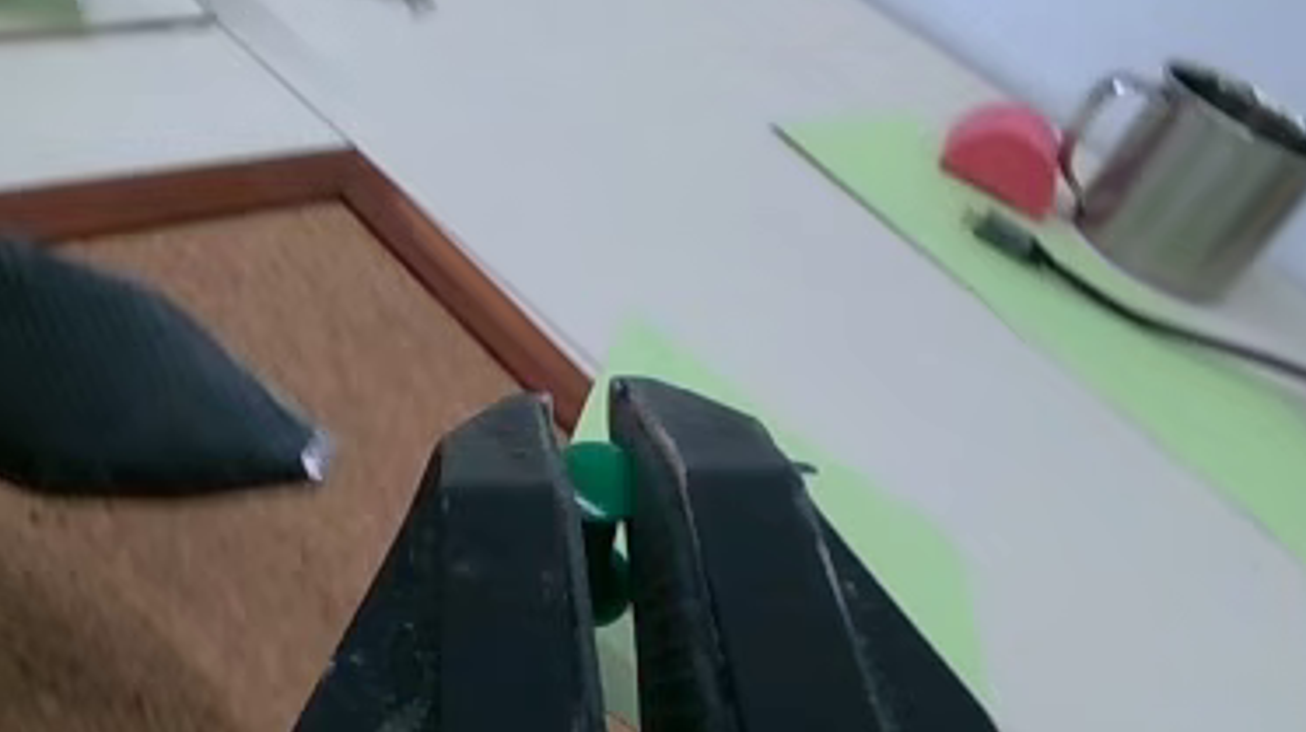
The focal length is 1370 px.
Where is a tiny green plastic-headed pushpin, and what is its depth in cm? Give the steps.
Position in the image: (614, 509)
Edges: (594, 443), (625, 612)
Size in pixels = √((625 - 594)² + (612 - 443)²) = 172 px
Real size ≈ 1.2 cm
Distance = focal length · real size / size in pixels = 1370 · 1.2 / 172 = 9.6 cm
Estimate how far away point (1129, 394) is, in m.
0.45
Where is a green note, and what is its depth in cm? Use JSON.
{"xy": [1244, 432], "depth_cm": 45.3}
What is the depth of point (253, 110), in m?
0.38
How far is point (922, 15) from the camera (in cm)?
67.8
